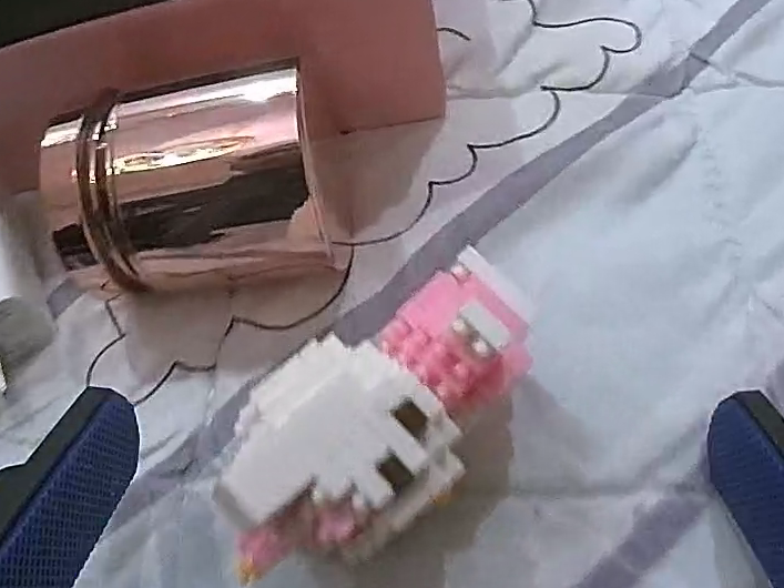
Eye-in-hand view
Q1. If this photo were flipped horizontally, which side would the rose-gold metal cylinder near (187, 186) be on, right or left?
[A] right [B] left
A1. [A] right

Q2. After turning this image 90 degrees to the left, is the rose-gold metal cylinder near (187, 186) in the top or bottom half?
[A] bottom [B] top
A2. [A] bottom

